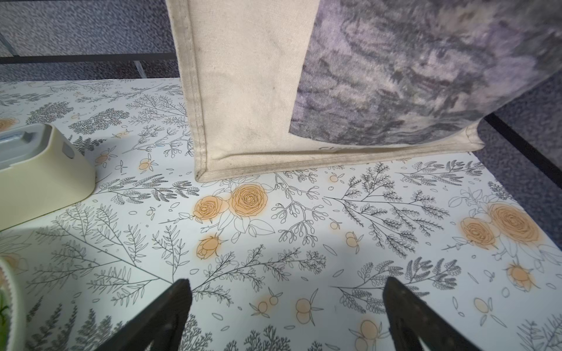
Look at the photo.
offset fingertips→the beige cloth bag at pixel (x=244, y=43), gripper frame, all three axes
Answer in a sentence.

Reaching the beige cloth bag means the fingers travel 2.9cm left, 10.5cm up and 10.1cm forward.

